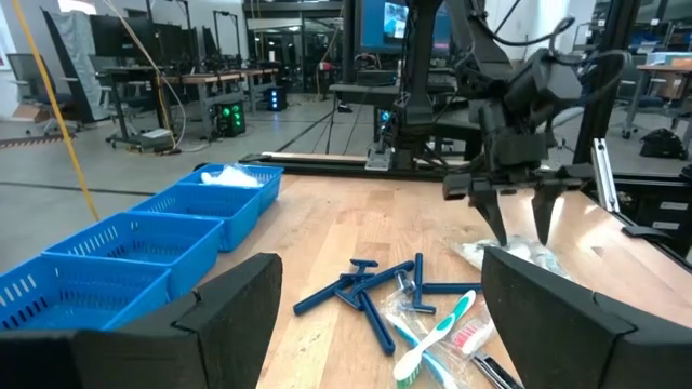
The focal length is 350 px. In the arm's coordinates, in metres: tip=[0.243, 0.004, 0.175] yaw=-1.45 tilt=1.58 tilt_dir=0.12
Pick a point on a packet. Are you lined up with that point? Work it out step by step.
Packet: at (528, 251)
Going straight down, the gripper lands: below the picture
Offset right in the picture ≈ 0.233 m
Offset up in the picture ≈ 0.325 m
Picture right, in the arm's axes = (cos(yaw), sin(yaw)) = (cos(-1.45), sin(-1.45)) = (0.121, -0.993)
Picture up, in the arm's axes = (-sin(yaw), cos(yaw)) = (0.993, 0.121)
Move = offset right * picture right + offset up * picture up = 0.233 * (0.121, -0.993) + 0.325 * (0.993, 0.121) = (0.351, -0.192) m
Target = tip + move = (0.243, 0.004) + (0.351, -0.192) = (0.594, -0.188) m
Distance to move = sqrt(0.351^2 + (-0.192)^2) = 0.400 m
Lined up (within 0.02 m)? 0.400 >= 0.02, so no
